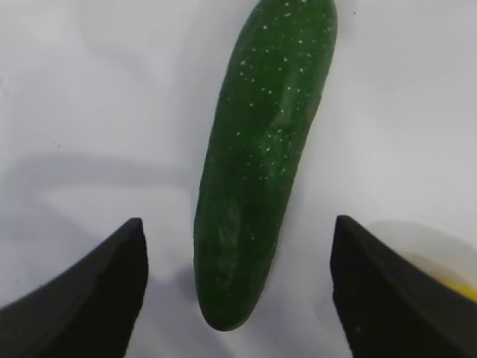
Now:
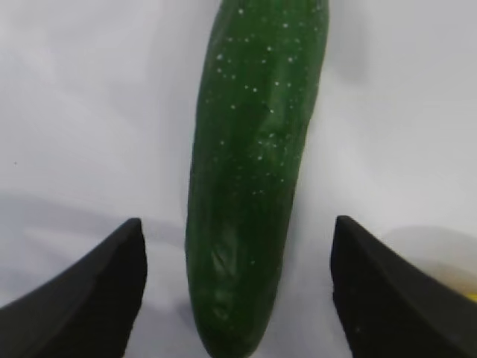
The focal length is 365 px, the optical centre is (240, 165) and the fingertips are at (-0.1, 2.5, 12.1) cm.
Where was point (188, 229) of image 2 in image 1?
[198, 207]
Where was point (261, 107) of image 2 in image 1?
[273, 107]
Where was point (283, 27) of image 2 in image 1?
[298, 43]
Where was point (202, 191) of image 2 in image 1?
[215, 174]
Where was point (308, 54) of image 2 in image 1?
[316, 66]
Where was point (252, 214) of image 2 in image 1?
[256, 196]
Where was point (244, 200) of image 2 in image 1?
[251, 184]
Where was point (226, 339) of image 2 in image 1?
[222, 307]
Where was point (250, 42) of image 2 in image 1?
[269, 53]
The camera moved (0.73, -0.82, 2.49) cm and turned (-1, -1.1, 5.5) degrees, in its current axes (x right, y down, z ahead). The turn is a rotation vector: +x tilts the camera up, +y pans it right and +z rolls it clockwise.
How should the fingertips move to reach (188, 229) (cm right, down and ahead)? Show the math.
In image 1: (198, 207)
Lens distortion: small
Corrected for the turn = (198, 207) rotated by (1, 1.1, -5.5) degrees = (209, 204)
Parallax in y = 204 - 229 = -25 px
Pixels from centre = 204 - 165 = 39 px
Depth = (focal length · move down - pixels from centre · move ahead) / parallax = (365 · (-0.82) - 39 · 2.49) / (-25) = (-299.3 - 97.11) / (-25) = -396.41 / (-25) = 15.9 cm
Right of the camera = (x - centre x) · depth / focal length = (188 - 240) · 15.9 / 365 = -2.3 cm
Down from the camera = (y - centre y) · depth / focal length = (229 - 165) · 15.9 / 365 = 2.8 cm
From the fingertips = (right, down, depth) - fingertips = (-2.3, 2.8, 15.9) - (-0.1, 2.5, 12.1) = (-2.2, 0.3, 3.8) cm
If I closed now, would that point be between the fingertips? no
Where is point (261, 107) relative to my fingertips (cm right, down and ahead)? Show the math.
In image 1: (273, 107)
Lens distortion: small, but the shift is too small to rely on once the turn is undone
Depth ≈ 12.9 cm
Right of the camera = (x - centre x) · depth / focal length = (261 - 240) · 12.9 / 365 = 0.7 cm
Down from the camera = (y - centre y) · depth / focal length = (107 - 165) · 12.9 / 365 = -2.0 cm
From the fingertips = (right, down, depth) - fingertips = (0.7, -2.0, 12.9) - (-0.1, 2.5, 12.1) = (0.8, -4.5, 0.8) cm
If I closed now, would that point be between the fingertips? no
